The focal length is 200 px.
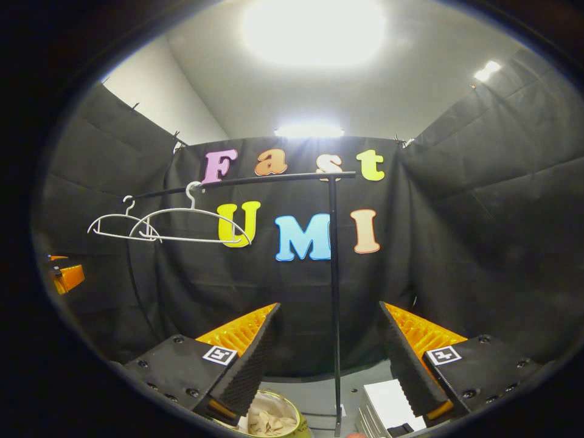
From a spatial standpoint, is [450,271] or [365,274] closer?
[450,271]

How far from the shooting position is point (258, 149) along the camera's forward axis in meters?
1.333

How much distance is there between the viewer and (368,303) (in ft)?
3.355

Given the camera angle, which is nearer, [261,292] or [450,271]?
[450,271]

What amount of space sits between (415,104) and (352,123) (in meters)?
1.003

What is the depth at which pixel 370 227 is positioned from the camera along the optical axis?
1.103 metres

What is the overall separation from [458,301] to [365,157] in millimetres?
1152

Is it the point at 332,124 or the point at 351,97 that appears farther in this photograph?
the point at 332,124

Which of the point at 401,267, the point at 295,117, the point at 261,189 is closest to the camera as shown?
the point at 401,267

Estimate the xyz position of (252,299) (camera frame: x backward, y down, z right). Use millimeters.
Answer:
(-1054, 531, -256)

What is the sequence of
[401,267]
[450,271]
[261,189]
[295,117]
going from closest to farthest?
[450,271] → [401,267] → [261,189] → [295,117]

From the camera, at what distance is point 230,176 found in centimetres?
129.9

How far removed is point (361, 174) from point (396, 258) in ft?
2.175

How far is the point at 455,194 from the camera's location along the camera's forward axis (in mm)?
604

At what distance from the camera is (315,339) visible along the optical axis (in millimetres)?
992

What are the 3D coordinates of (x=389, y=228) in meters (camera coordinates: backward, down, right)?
(-1.091, 0.065, 0.598)

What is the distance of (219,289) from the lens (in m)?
1.066

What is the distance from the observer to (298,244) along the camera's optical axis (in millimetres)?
1119

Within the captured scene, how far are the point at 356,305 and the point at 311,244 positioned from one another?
50.5 centimetres

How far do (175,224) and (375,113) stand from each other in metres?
2.756

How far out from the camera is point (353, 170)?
121.2 cm

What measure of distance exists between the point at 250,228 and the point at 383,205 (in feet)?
2.781

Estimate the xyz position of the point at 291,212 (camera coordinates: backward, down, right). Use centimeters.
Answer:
(-117.6, -4.8, -0.6)
